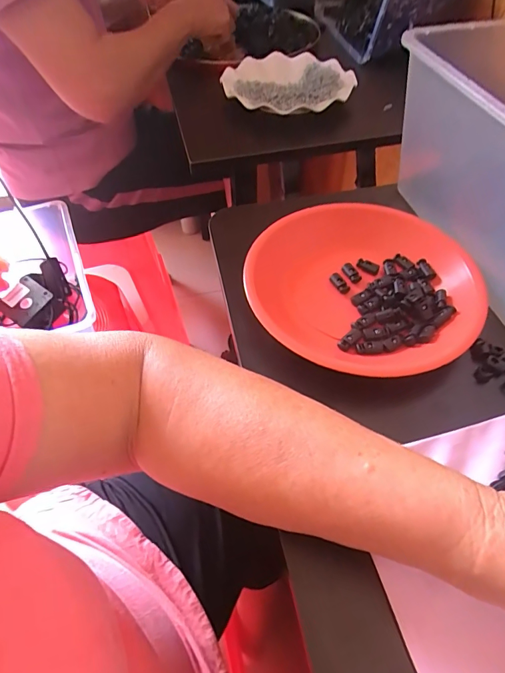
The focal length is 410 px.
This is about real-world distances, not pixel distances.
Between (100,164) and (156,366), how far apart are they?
606mm

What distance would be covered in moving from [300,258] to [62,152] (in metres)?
0.537

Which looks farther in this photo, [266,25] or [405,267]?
[266,25]

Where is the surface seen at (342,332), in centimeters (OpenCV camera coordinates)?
(7.4, -0.4, 33.5)

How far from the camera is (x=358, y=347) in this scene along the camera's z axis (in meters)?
0.325

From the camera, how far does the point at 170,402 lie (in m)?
0.241

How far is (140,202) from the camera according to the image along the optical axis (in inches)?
32.58

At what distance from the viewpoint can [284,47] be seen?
0.698m

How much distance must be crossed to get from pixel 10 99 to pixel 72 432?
610 millimetres

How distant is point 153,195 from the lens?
84.3 cm

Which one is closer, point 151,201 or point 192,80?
point 192,80

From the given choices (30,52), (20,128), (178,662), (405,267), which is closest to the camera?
(178,662)

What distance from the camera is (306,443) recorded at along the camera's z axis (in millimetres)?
213

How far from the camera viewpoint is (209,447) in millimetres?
228

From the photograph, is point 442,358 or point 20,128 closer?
point 442,358

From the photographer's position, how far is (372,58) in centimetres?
66.7

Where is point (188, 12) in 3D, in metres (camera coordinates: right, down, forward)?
(-0.098, -0.493, 0.621)

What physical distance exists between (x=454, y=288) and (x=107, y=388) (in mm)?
288

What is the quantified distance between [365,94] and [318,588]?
752mm

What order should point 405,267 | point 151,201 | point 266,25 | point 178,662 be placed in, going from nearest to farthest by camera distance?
point 178,662, point 405,267, point 266,25, point 151,201

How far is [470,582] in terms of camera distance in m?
0.176

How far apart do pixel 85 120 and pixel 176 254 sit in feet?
3.426

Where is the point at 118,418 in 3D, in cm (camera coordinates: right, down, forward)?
(-7.9, 4.9, 24.0)
